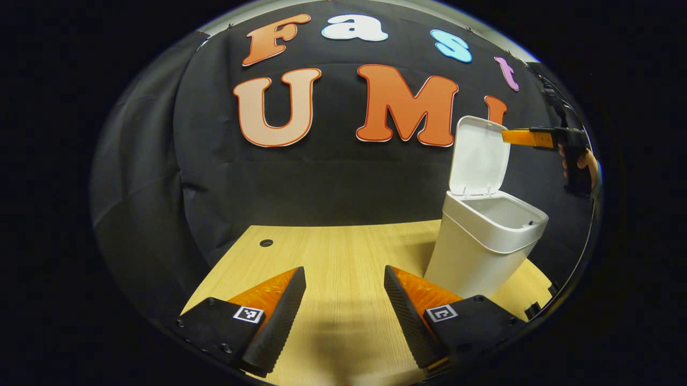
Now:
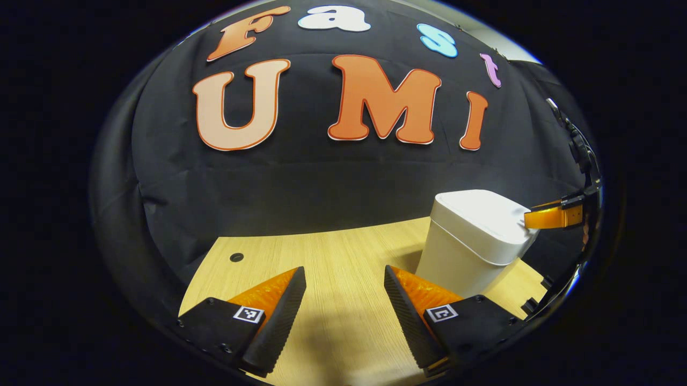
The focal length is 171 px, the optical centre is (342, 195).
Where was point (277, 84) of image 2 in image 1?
[311, 91]
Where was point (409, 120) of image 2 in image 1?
[429, 124]
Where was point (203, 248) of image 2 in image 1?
[234, 234]
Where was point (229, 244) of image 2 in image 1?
[260, 232]
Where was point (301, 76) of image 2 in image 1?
[331, 84]
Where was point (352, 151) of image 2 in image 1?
[378, 151]
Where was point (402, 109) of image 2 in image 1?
[422, 114]
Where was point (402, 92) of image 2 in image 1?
[422, 98]
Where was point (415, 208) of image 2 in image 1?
[433, 207]
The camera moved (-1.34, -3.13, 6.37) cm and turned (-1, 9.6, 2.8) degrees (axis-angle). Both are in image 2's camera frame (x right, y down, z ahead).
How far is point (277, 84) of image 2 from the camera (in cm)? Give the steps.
In image 1: (311, 91)
Lens distortion: too large to triangulate
Depth ≈ 35.9 cm
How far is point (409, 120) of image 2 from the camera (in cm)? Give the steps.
In image 1: (429, 124)
Lens distortion: too large to triangulate
Depth ≈ 50.2 cm
